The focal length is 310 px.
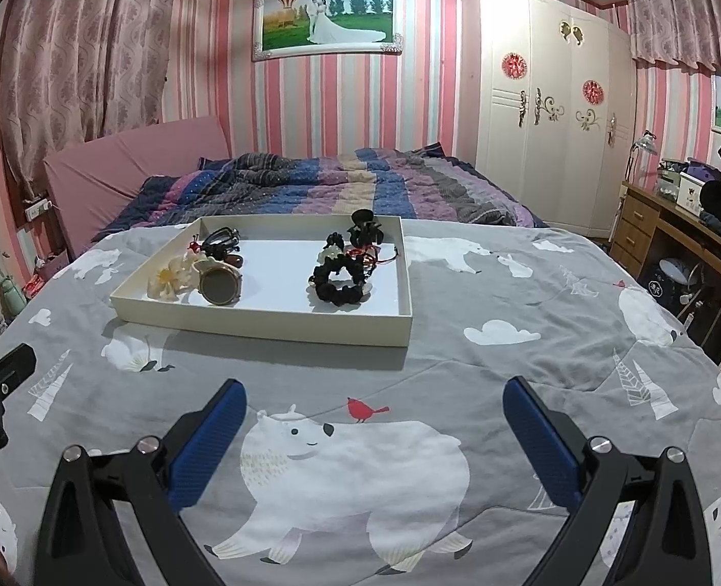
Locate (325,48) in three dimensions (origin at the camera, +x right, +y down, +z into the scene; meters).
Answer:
(-0.331, -2.153, 2.139)

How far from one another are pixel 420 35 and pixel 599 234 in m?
2.468

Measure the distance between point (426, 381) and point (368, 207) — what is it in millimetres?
1090

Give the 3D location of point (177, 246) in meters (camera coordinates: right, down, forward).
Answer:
(-0.274, -0.067, 0.408)

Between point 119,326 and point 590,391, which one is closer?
point 590,391

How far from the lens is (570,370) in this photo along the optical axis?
234mm

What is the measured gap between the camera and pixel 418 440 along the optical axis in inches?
7.64

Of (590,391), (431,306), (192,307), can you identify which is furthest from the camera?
(431,306)

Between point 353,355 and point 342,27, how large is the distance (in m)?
2.958

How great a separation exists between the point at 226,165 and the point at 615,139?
3153mm

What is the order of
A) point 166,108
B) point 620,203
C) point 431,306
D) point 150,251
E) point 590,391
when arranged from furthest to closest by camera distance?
1. point 620,203
2. point 166,108
3. point 150,251
4. point 431,306
5. point 590,391

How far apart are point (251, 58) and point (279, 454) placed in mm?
3177

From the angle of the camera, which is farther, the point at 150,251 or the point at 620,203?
the point at 620,203

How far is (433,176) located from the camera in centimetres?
174.1

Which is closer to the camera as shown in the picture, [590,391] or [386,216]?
[590,391]

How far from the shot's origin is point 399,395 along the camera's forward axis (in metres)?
0.228

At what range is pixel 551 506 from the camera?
13.8 cm

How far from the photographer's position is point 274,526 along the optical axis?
0.460 ft

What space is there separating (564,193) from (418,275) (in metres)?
2.565

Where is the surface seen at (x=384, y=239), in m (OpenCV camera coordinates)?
(0.035, -0.078, 0.452)

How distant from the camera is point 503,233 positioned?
19.43 inches

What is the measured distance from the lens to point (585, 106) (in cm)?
171.7

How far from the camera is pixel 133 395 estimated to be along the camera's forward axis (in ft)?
0.688
